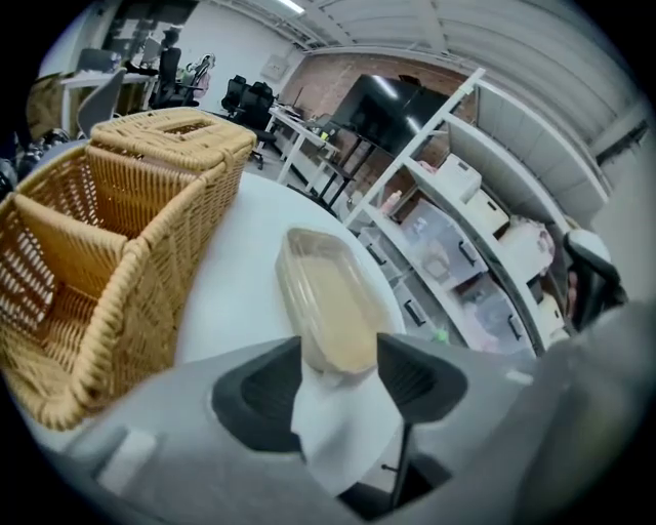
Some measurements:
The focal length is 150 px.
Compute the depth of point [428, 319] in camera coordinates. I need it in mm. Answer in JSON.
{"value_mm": 761}
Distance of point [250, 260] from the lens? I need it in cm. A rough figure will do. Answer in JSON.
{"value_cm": 17}
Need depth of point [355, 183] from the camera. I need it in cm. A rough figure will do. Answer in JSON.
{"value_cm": 173}
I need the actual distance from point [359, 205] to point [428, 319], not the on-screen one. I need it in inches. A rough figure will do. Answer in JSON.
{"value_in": 34}
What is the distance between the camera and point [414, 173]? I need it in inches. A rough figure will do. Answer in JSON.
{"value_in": 34}
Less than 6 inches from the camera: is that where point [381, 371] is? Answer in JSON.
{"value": true}
